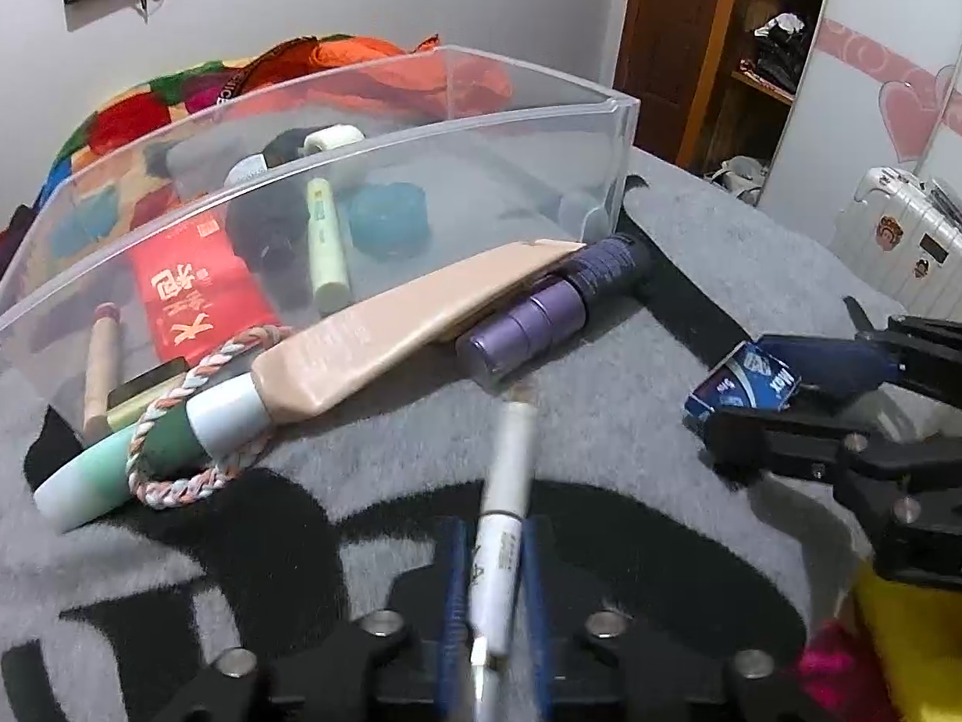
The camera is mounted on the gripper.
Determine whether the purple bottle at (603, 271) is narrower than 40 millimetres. Yes.
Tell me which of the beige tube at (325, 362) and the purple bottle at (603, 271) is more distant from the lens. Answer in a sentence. Ranking the beige tube at (325, 362) and the purple bottle at (603, 271) by depth, the farther comes out as the purple bottle.
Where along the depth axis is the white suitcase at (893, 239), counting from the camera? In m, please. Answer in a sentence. From the lens, the white suitcase at (893, 239) is about 0.508 metres away.
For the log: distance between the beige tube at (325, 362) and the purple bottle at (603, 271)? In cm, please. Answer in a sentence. Measured in 3D, the distance from the beige tube at (325, 362) to the purple bottle at (603, 271) is 10.3 centimetres.
